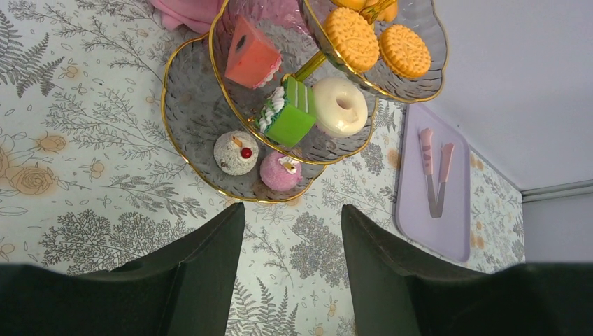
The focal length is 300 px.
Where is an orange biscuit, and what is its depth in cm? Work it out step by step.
Pixel: (404, 50)
Edges: (386, 30), (423, 74)
Size in the image = √((423 − 386)² + (74 − 30)²) = 57 px
True size ≈ 4.5 cm
Distance from the camera = focal length × true size / size in the image = 300 × 4.5 / 57 = 23.7 cm
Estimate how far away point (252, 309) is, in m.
0.36
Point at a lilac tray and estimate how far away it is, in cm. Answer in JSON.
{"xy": [441, 234], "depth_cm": 59.3}
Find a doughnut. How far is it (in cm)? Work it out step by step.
Pixel: (340, 101)
Edges: (337, 78), (344, 137)
Size in the image = √((344 − 337)² + (137 − 78)²) = 59 px
True size ≈ 6.5 cm
Distance from the camera = focal length × true size / size in the image = 300 × 6.5 / 59 = 33.1 cm
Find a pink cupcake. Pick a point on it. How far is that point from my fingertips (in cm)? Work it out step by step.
Where the fingertips would meet: at (293, 209), depth ≈ 14.9 cm
Pink cupcake: at (280, 168), depth ≈ 37.9 cm
Forward = object depth − fingertip depth = 37.9 − 14.9 = 23.0 cm
Right of the fingertips ≈ -1.9 cm
Down from the fingertips ≈ -2.2 cm
Total distance = √(forward² + right² + down²) = √(23.0² + (-1.9)² + (-2.2)²) = 23.2 cm
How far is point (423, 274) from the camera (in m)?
0.07
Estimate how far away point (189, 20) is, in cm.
37.8
